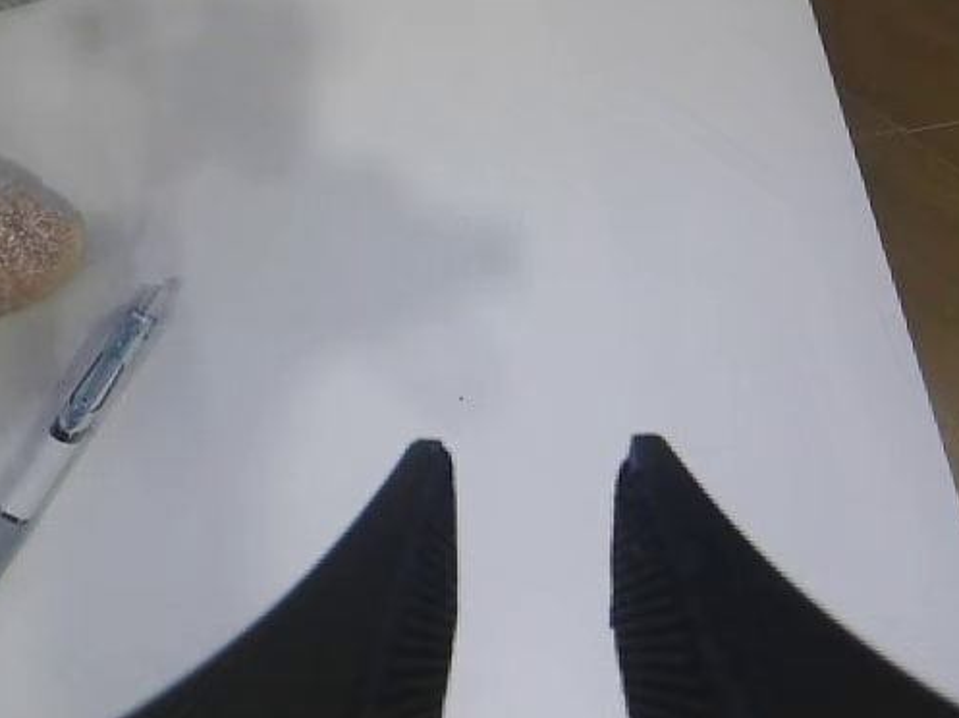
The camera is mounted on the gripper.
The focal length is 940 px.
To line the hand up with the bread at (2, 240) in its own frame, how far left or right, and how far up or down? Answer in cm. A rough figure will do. 18 cm left and 5 cm down
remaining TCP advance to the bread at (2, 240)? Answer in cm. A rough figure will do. 20 cm
